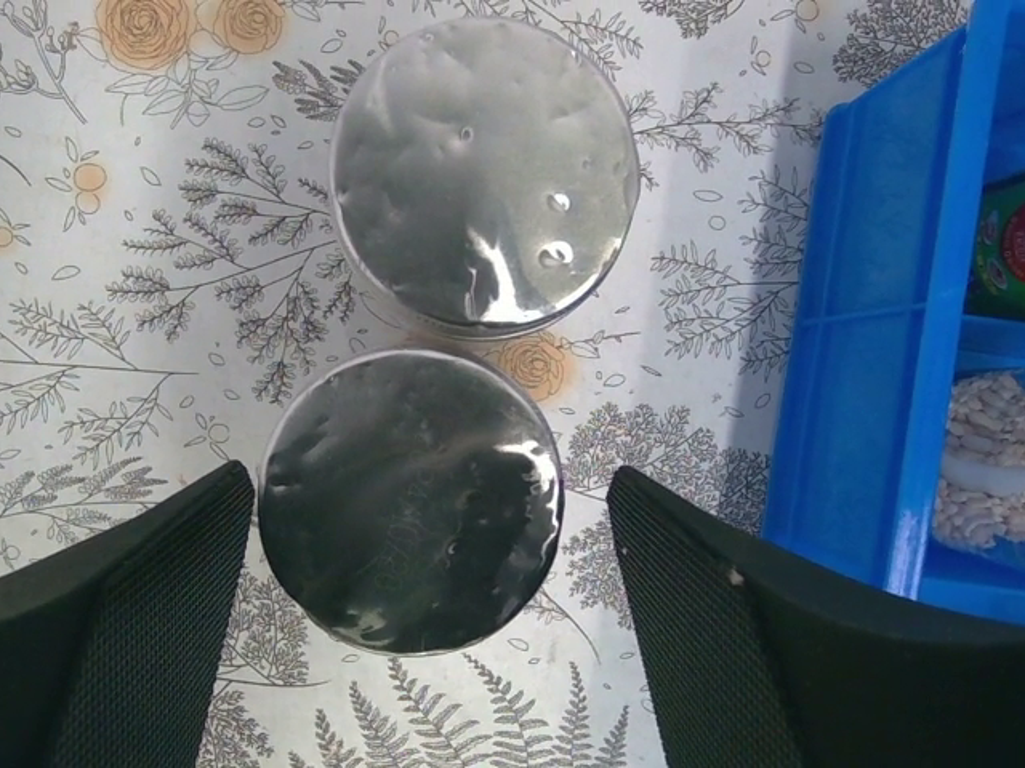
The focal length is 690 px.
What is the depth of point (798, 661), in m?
0.073
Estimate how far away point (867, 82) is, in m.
0.269
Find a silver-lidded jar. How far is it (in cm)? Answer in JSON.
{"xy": [482, 151], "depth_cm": 12.1}
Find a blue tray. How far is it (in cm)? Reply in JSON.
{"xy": [865, 367], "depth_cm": 21.9}
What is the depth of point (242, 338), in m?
0.272
